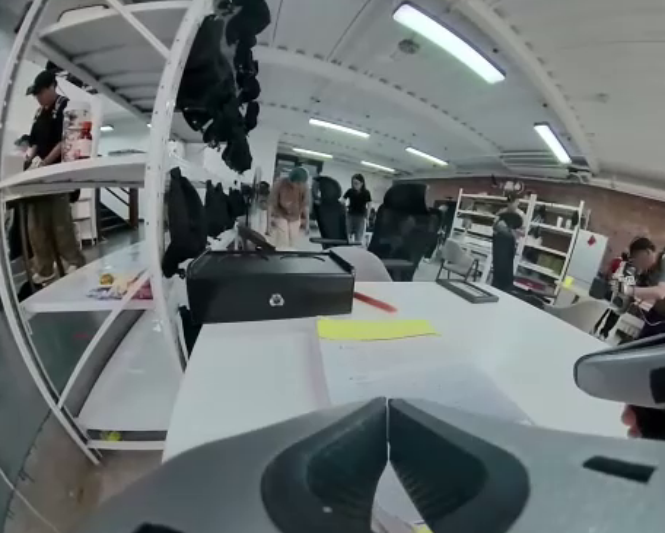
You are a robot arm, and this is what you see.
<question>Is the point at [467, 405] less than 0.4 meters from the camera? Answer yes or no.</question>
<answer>Yes.</answer>
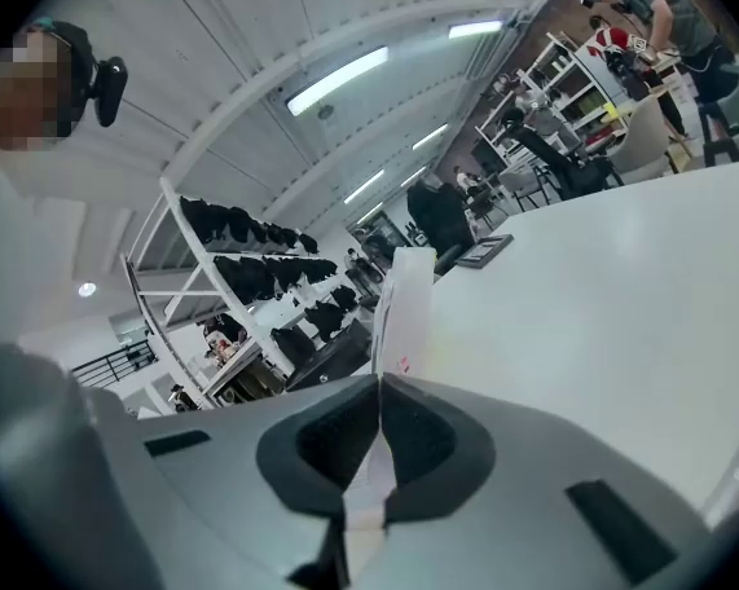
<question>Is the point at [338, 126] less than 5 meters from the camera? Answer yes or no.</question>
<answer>Yes.</answer>
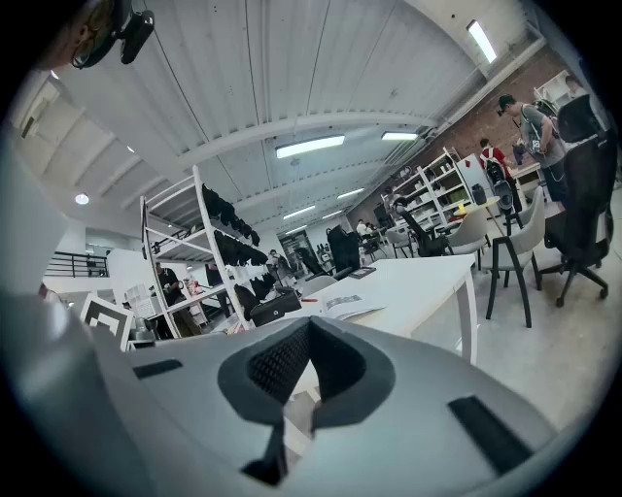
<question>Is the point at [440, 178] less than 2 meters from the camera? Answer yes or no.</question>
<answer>No.</answer>
